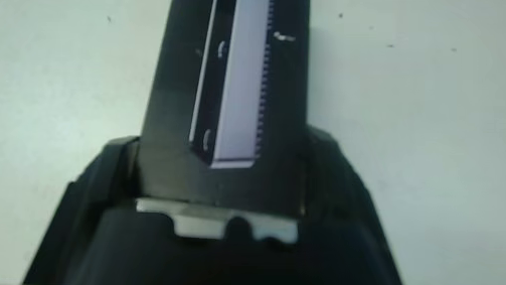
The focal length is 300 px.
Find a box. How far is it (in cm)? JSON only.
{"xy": [223, 140], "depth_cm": 9.5}
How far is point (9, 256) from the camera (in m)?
0.13
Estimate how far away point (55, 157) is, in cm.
14.3
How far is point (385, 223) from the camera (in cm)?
14.0
